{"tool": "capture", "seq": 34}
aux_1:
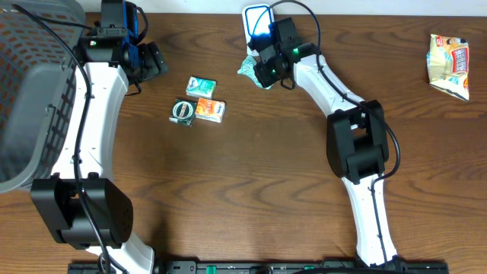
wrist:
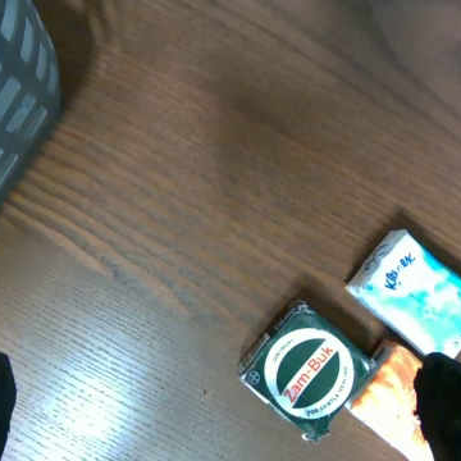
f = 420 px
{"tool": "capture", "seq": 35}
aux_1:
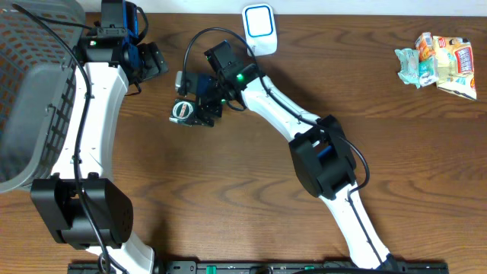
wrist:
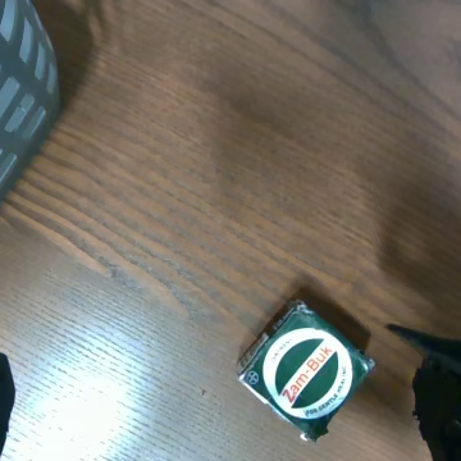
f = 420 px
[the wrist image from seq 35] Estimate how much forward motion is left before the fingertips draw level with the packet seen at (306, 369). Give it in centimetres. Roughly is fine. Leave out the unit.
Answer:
13
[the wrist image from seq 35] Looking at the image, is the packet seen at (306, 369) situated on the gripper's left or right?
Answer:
right
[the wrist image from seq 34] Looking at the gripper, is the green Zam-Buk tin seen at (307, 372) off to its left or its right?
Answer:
right
